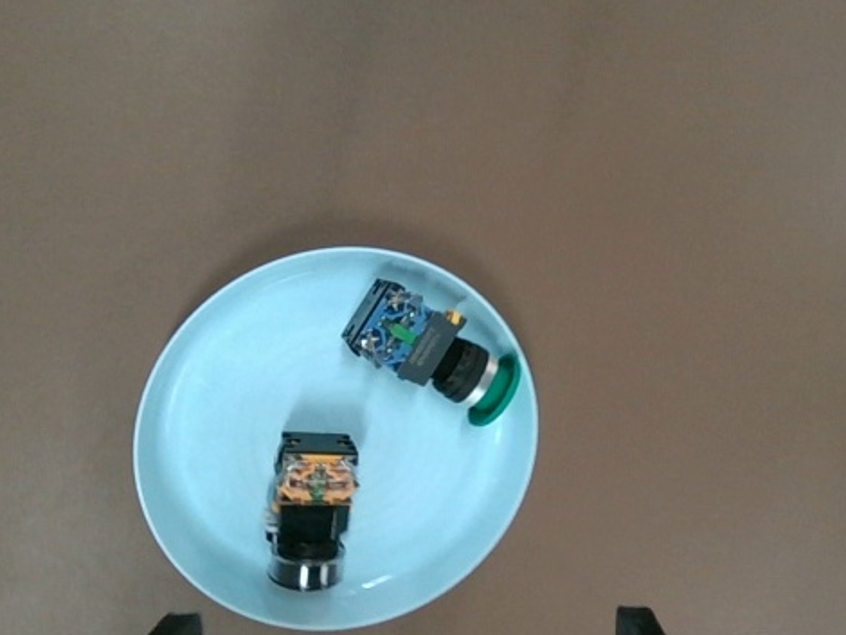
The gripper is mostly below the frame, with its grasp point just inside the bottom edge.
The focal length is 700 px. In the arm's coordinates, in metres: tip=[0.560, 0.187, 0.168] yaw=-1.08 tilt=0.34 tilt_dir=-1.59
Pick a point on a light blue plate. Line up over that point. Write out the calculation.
Light blue plate: at (218, 407)
Where the gripper would land: (325, 404)
Error right in the picture ≈ -0.048 m
Error up in the picture ≈ 0.004 m
Picture right, in the arm's axes = (cos(yaw), sin(yaw)) = (cos(-1.08), sin(-1.08)) = (0.471, -0.882)
Picture up, in the arm's axes = (-sin(yaw), cos(yaw)) = (0.882, 0.471)
Move = error right × picture right + error up × picture up = -0.048 × (0.471, -0.882) + 0.004 × (0.882, 0.471) = (-0.019, 0.044) m
Goal = tip + move = (0.560, 0.187) + (-0.019, 0.044) = (0.541, 0.231) m
Length of the move = √((-0.019)² + 0.044²) = 0.048 m
Lined up already (within 0.02 m)? 0.048 ≥ 0.02, so no
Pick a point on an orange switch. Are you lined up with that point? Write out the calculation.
Orange switch: at (314, 509)
Where the gripper would land: (325, 404)
Error right in the picture ≈ -0.011 m
Error up in the picture ≈ -0.040 m
Picture right, in the arm's axes = (cos(yaw), sin(yaw)) = (cos(-1.08), sin(-1.08)) = (0.471, -0.882)
Picture up, in the arm's axes = (-sin(yaw), cos(yaw)) = (0.882, 0.471)
Move = error right × picture right + error up × picture up = -0.011 × (0.471, -0.882) + (-0.040) × (0.882, 0.471) = (-0.040, -0.009) m
Goal = tip + move = (0.560, 0.187) + (-0.040, -0.009) = (0.520, 0.178) m
Length of the move = √((-0.040)² + (-0.009)²) = 0.041 m
Lined up (within 0.02 m)? 0.041 ≥ 0.02, so no
